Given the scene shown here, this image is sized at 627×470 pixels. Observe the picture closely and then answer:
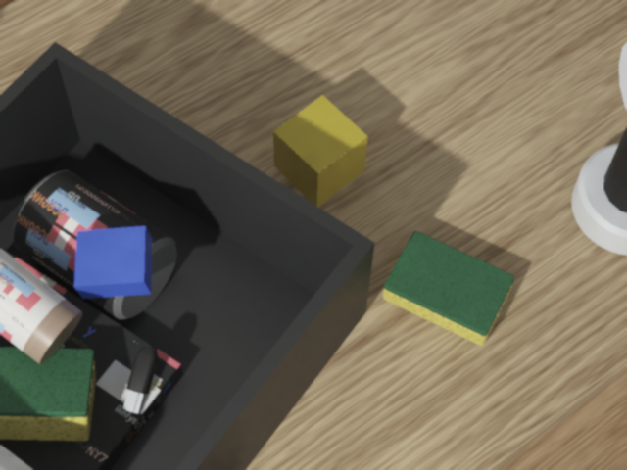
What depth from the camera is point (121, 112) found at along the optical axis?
90.8cm

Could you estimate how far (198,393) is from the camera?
903 millimetres

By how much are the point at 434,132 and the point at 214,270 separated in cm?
23.0

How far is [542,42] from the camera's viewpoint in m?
1.07

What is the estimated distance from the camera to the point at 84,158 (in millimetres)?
1002

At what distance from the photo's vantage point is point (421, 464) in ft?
2.89

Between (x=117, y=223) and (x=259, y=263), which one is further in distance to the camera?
(x=259, y=263)

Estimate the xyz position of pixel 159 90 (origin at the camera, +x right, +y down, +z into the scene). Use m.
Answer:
(-0.136, -0.127, 1.040)

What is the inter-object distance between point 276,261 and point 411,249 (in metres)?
0.11

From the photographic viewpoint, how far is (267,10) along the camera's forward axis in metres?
1.08

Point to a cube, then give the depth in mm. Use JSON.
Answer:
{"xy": [319, 151], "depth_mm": 948}

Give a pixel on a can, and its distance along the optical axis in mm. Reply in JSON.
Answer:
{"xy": [83, 211], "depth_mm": 893}

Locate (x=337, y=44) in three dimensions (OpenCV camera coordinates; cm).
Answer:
(2.2, -17.2, 106.7)

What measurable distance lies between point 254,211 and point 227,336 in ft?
0.34

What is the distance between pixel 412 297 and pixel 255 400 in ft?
0.61

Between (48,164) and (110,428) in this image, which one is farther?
(48,164)

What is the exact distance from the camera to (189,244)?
0.96 m

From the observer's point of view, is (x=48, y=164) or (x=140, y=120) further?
(x=48, y=164)

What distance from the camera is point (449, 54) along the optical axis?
3.488ft
